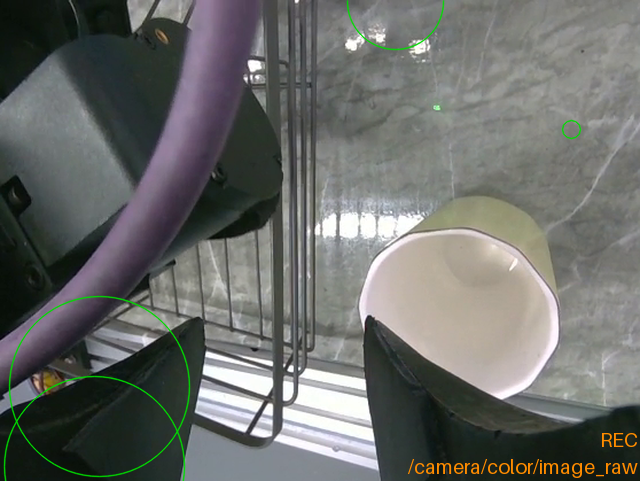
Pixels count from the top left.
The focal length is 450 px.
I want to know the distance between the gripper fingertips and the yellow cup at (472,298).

0.186m

